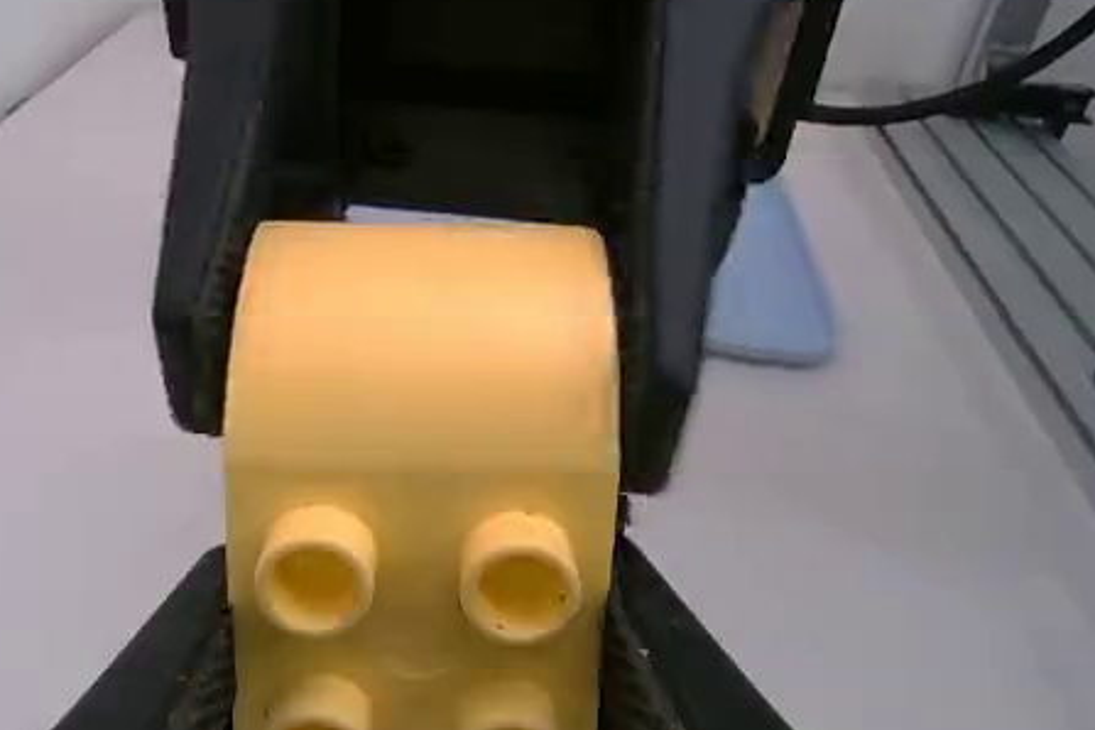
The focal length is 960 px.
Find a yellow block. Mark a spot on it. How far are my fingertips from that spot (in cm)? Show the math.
Where the fingertips would meet: at (417, 593), depth ≈ 9.5 cm
Yellow block: at (422, 459), depth ≈ 7.6 cm
Ahead = object depth − fingertip depth = 7.6 − 9.5 = -1.9 cm
Right of the fingertips ≈ 0.0 cm
Down from the fingertips ≈ -1.8 cm
Straight-line distance = √(ahead² + right² + down²) = √((-1.9)² + 0.0² + (-1.8)²) = 2.6 cm
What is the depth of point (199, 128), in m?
0.088
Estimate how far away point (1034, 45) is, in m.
0.819
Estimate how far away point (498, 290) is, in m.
0.081
